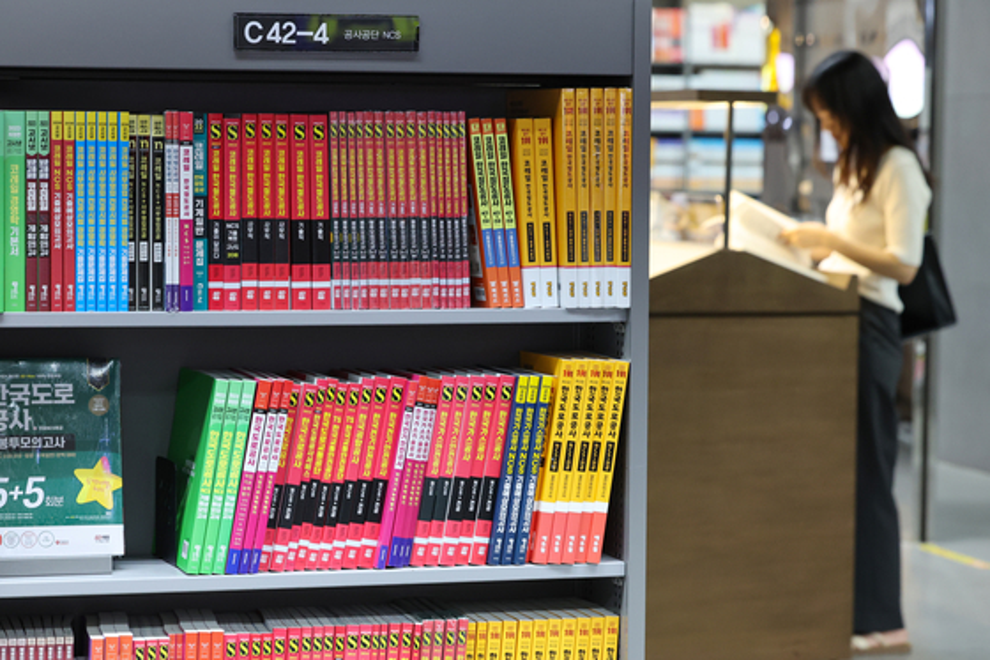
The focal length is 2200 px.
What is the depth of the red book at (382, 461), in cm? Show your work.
Edge pixels: (398, 377), (364, 568)
True span ≈ 24.9 cm
Span in pixels = √((398 - 364)² + (568 - 377)²) = 194 px
Distance from the camera = focal length × true span / span in pixels = 2200 × 24.9 / 194 = 282.4 cm
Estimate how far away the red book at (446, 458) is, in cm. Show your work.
Edge pixels: (463, 374), (431, 566)
True span ≈ 25.0 cm
Span in pixels = √((463 - 431)² + (566 - 374)²) = 195 px
Distance from the camera = focal length × true span / span in pixels = 2200 × 25.0 / 195 = 282.1 cm
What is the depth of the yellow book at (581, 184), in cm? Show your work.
Edge pixels: (583, 88), (583, 307)
True span ≈ 28.2 cm
Span in pixels = 307 - 88 = 219 px
Distance from the camera = focal length × true span / span in pixels = 2200 × 28.2 / 219 = 283.3 cm
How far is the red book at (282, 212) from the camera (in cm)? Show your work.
Edge pixels: (282, 113), (282, 310)
True span ≈ 24.9 cm
Span in pixels = 310 - 113 = 197 px
Distance from the camera = focal length × true span / span in pixels = 2200 × 24.9 / 197 = 278.1 cm
